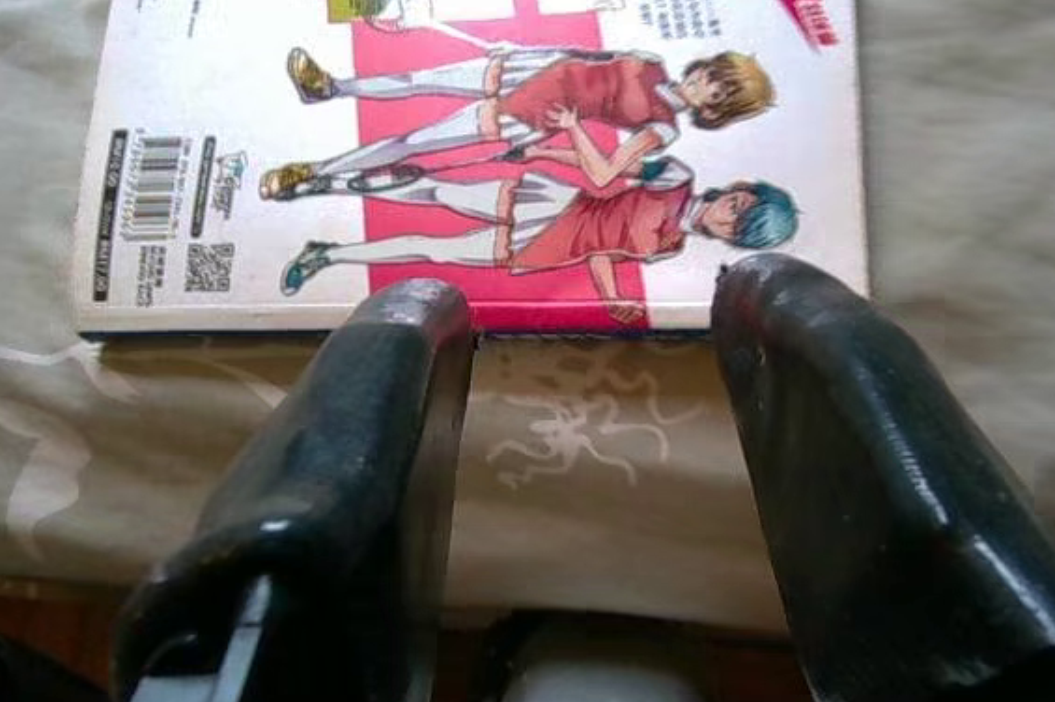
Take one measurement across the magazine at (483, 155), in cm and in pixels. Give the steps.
Real size ~ 20.7 cm
Edges: (86, 155), (859, 155)
Size in pixels = 859 - 86 = 773 px
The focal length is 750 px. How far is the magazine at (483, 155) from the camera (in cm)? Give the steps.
Distance = focal length * real size / size in pixels = 750 * 20.7 / 773 = 20.1 cm
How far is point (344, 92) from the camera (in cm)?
19.9
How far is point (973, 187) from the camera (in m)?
0.173
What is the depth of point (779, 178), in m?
0.182
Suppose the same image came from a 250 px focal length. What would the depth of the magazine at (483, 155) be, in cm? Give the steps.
Distance = focal length * real size / size in pixels = 250 * 20.7 / 773 = 6.7 cm
